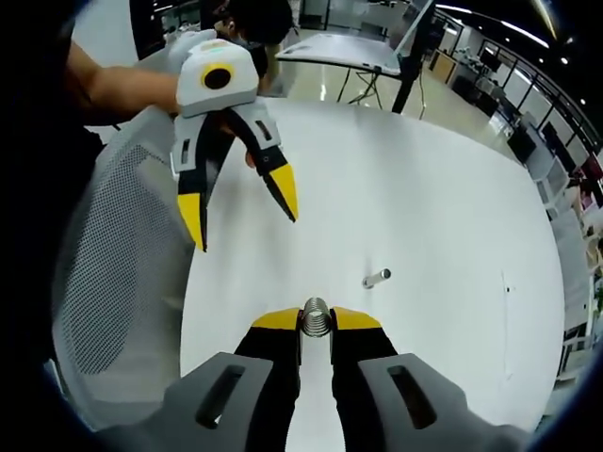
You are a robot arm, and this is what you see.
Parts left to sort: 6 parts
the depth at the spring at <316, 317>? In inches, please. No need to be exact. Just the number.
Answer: 4
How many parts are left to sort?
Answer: There are 6 parts left to sort.
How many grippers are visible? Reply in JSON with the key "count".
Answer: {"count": 2}
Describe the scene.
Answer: A gripper with yellow-tipped fingers holds a metal coil over a white table, where a small metal cylinder stands. A second, similar gripper is at the upper left, near a person's arm and a grey chair. Behind them is an office-like room with desks and ceiling lights.
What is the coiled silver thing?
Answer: A metal spring
